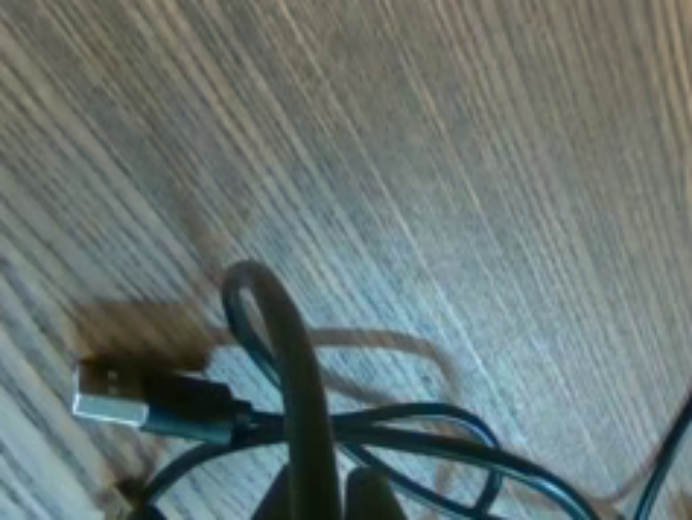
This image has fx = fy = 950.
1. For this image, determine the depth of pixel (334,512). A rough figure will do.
3 in
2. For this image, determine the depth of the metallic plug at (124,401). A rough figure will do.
7 in
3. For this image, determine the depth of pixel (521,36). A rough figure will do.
7 in
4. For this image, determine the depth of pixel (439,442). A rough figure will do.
8 in
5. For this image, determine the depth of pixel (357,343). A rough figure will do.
8 in
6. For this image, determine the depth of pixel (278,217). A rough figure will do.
7 in
